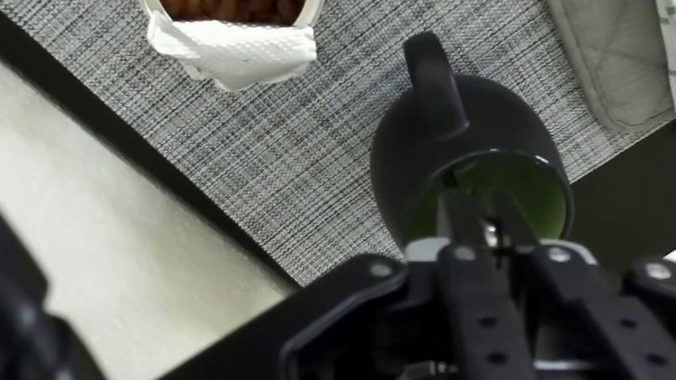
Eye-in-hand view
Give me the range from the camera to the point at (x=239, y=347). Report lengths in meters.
roughly 0.098 meters
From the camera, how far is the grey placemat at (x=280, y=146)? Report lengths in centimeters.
roughly 38.6 centimeters
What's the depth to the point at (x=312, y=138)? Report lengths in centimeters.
roughly 38.5 centimeters
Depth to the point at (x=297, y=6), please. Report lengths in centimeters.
roughly 30.4 centimeters
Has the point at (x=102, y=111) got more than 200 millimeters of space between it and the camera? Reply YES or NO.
YES
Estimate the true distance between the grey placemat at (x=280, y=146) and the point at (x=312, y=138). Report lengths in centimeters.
roughly 2.1 centimeters
